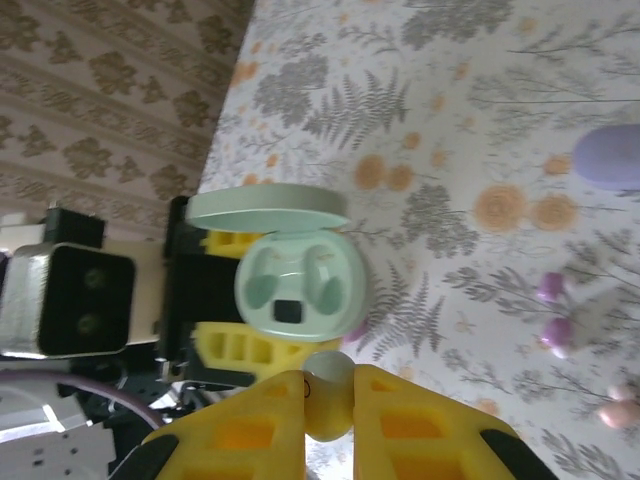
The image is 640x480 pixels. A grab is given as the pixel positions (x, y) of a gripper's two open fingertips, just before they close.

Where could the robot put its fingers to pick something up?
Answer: [[529, 332], [589, 343]]

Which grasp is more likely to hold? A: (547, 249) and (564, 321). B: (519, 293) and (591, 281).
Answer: B

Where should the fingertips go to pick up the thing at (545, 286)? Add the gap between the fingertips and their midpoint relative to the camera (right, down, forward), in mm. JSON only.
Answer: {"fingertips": [[528, 279], [583, 296]], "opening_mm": 38, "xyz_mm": [171, 36, 285]}

